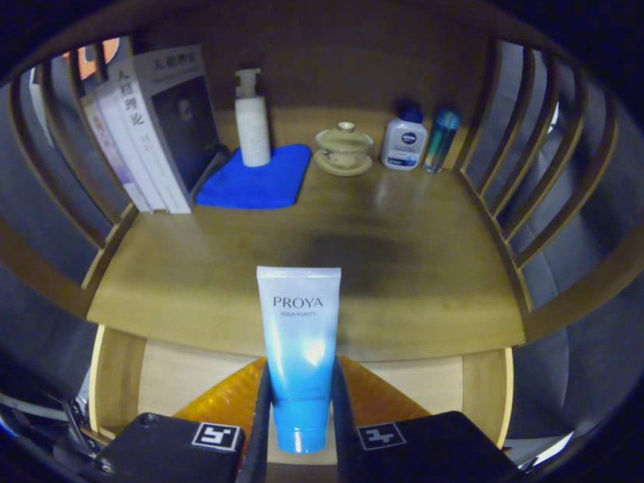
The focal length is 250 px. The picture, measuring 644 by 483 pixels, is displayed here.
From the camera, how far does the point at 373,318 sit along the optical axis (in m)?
0.221

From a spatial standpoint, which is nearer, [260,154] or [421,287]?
[421,287]

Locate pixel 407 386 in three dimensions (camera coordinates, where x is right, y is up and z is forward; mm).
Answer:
(120, -221, 271)

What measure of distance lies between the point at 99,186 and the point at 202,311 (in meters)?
0.237

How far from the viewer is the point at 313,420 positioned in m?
0.113

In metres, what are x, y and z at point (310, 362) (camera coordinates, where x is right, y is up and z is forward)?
(-0.005, -0.072, 0.116)

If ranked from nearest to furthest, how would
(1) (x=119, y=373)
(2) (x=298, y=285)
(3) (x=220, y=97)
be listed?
(2) (x=298, y=285) → (1) (x=119, y=373) → (3) (x=220, y=97)

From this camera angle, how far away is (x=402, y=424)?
0.057 meters

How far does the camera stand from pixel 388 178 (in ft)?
1.218

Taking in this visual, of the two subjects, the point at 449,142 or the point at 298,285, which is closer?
the point at 298,285

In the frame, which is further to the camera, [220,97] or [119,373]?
[220,97]

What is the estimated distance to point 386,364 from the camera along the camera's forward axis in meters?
0.294

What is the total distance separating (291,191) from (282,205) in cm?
2.6

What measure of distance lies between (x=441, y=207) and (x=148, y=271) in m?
0.398

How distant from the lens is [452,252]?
0.914 feet

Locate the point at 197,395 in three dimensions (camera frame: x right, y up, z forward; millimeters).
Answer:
(-167, -236, 246)

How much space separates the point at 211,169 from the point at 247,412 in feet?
1.195

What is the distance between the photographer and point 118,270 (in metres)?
0.240

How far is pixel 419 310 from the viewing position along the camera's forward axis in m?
0.229

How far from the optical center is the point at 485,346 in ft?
0.650

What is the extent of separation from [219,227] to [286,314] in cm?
21.5

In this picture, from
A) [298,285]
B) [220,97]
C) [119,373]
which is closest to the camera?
[298,285]

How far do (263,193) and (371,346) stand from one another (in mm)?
242
